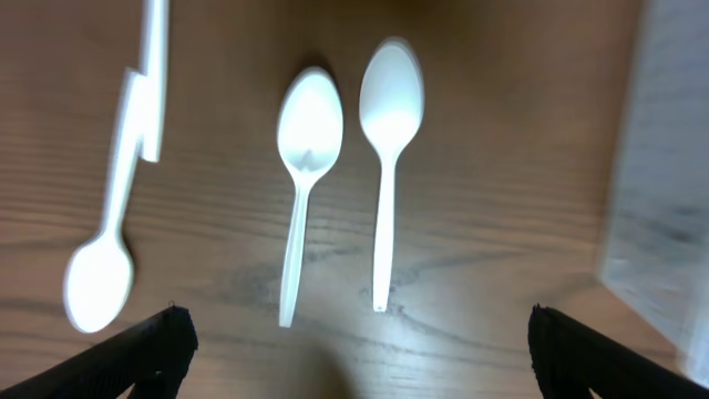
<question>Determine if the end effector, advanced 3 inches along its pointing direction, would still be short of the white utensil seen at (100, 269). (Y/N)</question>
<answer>Y.</answer>
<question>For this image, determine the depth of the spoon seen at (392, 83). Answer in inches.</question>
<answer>Approx. 8.2 inches.</answer>
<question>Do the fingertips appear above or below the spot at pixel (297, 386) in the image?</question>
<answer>Above.</answer>
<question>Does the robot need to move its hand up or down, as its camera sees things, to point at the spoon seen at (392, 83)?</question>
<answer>Up.</answer>
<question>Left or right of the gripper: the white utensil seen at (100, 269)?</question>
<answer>Left.</answer>
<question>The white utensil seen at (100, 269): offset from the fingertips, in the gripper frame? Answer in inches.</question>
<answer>6.7 inches to the left, then 2.9 inches down, then 4.8 inches forward.</answer>
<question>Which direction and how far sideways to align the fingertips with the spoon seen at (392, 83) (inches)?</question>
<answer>0.8 inches to the right.</answer>
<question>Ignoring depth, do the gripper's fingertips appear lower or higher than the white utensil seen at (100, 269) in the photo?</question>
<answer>Lower.</answer>
